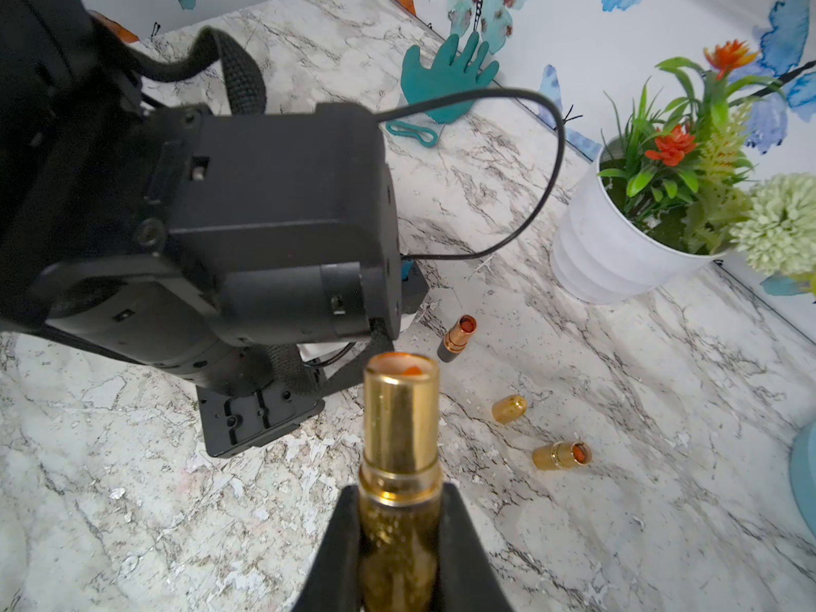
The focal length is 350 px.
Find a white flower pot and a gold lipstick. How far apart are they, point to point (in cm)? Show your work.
White flower pot: pixel (610, 262), depth: about 30.6 cm
Gold lipstick: pixel (399, 468), depth: about 7.2 cm
Difference in the image plane: about 20.4 cm
Depth difference = 30.6 - 7.2 = 23.4 cm
Straight-line distance = sqrt(difference in the image plane^2 + depth difference^2) = sqrt(20.4^2 + 23.4^2) = 31.0 cm
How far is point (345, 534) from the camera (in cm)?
7.6
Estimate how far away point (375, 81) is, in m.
0.488
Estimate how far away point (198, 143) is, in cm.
8.7
